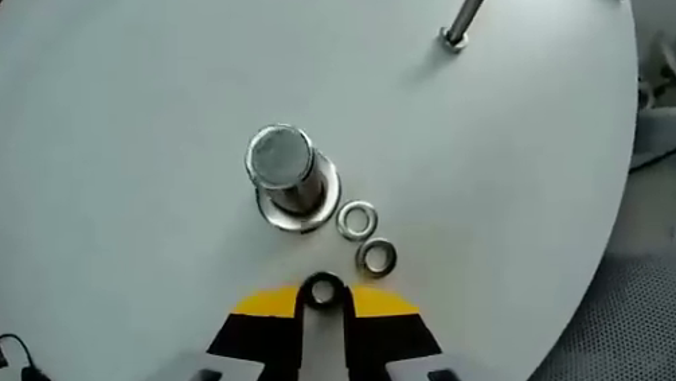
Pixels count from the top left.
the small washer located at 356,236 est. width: 1.9 cm
